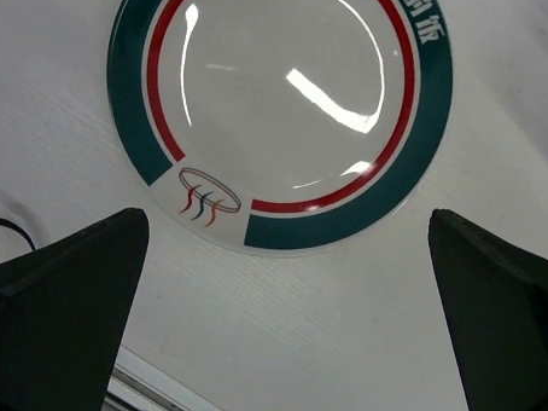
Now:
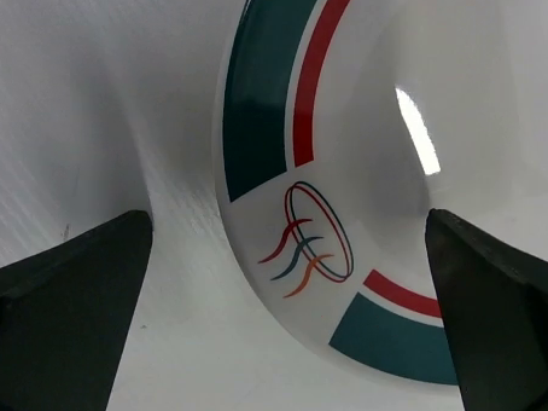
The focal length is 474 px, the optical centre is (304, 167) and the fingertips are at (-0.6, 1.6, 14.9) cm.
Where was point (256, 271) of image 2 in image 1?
[180, 217]
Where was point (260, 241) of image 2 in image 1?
[175, 202]
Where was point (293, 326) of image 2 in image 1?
[217, 240]
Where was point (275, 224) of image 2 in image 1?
[180, 192]
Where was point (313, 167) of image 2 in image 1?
[187, 159]
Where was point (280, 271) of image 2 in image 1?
[195, 214]
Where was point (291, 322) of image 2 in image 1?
[214, 238]
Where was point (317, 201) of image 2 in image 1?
[199, 175]
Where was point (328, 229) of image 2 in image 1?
[214, 187]
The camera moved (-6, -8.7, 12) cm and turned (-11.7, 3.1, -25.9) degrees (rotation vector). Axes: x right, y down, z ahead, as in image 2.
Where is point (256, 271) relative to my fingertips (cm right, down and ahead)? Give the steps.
Match in image 1: (180, 217)
Lens distortion: small
Corrected for the turn = (180, 217) rotated by (11.7, -3.1, 25.9) degrees = (164, 56)
Disparity in y = 56 - 271 = -215 px
Pixels from centre = 56 - 167 = -111 px
Depth = (focal length × move down - pixels from centre × move ahead) / disparity = (474 × (-8.7) - (-111) × 12) / (-215) = (-4123.8 - (-1332)) / (-215) = -2791.8 / (-215) = 13.0 cm
Right of the camera = (x - centre x) × depth / focal length = (256 - 304) × 13.0 / 474 = -1.3 cm
Down from the camera = (y - centre y) × depth / focal length = (271 - 167) × 13.0 / 474 = 2.9 cm
Offset = (right, down, depth) - fingertips = (-1.3, 2.9, 13.0) - (-0.6, 1.6, 14.9) = (-0.7, 1.3, -1.9) cm
Between the fingers? yes
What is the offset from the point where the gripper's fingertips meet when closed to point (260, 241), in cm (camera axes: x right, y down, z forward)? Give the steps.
Match in image 1: (175, 202)
Lens distortion: small
Corrected for the turn = (175, 202) rotated by (11.7, -3.1, 25.9) degrees = (165, 40)
Disparity in y = 40 - 241 = -201 px
Pixels from centre = 40 - 167 = -127 px
Depth = (focal length × move down - pixels from centre × move ahead) / disparity = (474 × (-8.7) - (-127) × 12) / (-201) = (-4123.8 - (-1524)) / (-201) = -2599.8 / (-201) = 12.9 cm
Right of the camera = (x - centre x) × depth / focal length = (260 - 304) × 12.9 / 474 = -1.2 cm
Down from the camera = (y - centre y) × depth / focal length = (241 - 167) × 12.9 / 474 = 2.0 cm
Offset = (right, down, depth) - fingertips = (-1.2, 2.0, 12.9) - (-0.6, 1.6, 14.9) = (-0.6, 0.4, -2.0) cm
Between the fingers? maybe
